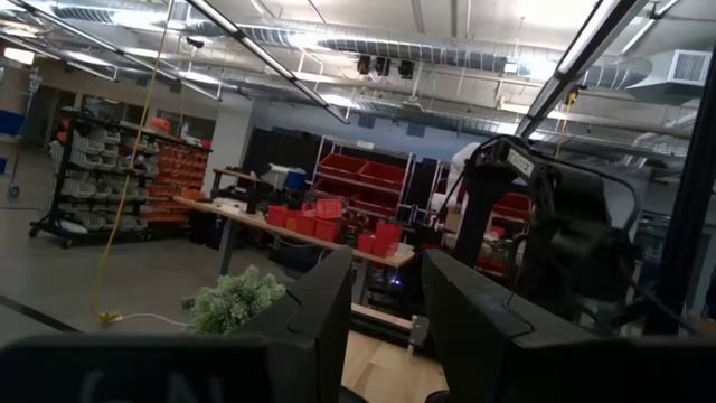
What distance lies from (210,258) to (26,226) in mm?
1873

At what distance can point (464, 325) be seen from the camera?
7.7 cm

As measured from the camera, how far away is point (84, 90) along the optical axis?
4942 mm

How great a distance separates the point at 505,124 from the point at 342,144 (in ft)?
7.12

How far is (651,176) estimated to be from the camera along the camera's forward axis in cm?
445.6

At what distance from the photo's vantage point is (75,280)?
282.1cm

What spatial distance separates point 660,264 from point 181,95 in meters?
5.88

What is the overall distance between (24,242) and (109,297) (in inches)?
57.39

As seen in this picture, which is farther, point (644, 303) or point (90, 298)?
point (90, 298)

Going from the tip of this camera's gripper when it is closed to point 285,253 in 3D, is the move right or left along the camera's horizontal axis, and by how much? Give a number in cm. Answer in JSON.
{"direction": "left", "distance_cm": 75.5}

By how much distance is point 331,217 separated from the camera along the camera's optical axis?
2.80m

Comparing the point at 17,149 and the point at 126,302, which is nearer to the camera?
the point at 126,302

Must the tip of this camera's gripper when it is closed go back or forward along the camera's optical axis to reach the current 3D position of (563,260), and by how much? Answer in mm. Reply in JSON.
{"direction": "forward", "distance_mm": 281}

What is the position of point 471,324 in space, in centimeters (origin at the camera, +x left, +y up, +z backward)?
(-2.3, -2.4, -7.4)

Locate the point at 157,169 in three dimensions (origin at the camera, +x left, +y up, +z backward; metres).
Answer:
(2.519, 0.435, -4.457)

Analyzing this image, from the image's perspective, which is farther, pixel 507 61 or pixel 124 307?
pixel 507 61

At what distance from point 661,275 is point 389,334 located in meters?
0.52

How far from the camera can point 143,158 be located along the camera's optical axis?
4347mm

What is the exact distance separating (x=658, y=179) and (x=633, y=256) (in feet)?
17.52

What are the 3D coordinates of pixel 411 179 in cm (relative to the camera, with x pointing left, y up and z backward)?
(-56.6, 28.1, -407.0)

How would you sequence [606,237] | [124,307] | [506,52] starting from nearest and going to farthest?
1. [606,237]
2. [124,307]
3. [506,52]

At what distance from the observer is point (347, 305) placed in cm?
8.7

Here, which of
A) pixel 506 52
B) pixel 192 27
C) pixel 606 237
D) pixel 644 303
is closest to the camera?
pixel 606 237

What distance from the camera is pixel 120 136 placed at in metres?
4.11

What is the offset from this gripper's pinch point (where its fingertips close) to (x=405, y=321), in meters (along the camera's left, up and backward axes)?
(-0.100, -0.266, -0.773)

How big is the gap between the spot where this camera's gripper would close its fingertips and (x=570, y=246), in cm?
34.8

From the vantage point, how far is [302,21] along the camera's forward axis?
12.610 feet
